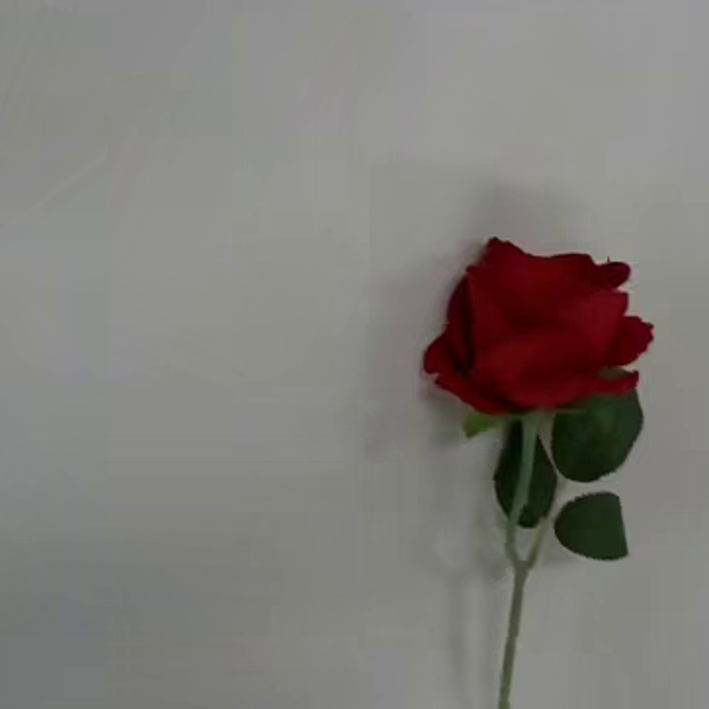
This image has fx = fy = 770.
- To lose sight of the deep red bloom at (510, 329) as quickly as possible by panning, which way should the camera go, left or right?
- left
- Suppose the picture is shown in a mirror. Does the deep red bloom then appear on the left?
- yes
